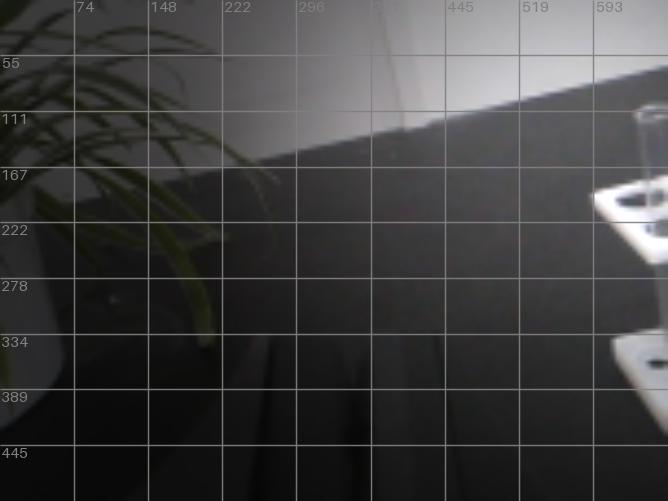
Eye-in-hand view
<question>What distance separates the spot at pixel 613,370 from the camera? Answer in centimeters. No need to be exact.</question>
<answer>41 centimetres</answer>
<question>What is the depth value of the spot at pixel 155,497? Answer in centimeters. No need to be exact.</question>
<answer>8 centimetres</answer>
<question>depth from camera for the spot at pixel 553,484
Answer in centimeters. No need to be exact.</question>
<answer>35 centimetres</answer>
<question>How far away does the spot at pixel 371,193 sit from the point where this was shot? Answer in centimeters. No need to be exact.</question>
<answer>70 centimetres</answer>
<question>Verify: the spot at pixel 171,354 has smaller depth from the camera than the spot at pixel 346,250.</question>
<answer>yes</answer>
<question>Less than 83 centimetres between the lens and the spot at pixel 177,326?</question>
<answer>yes</answer>
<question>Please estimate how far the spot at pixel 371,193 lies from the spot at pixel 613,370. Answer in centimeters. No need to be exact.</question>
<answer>33 centimetres</answer>
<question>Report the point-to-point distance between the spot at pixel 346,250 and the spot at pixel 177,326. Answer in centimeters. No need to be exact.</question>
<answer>14 centimetres</answer>
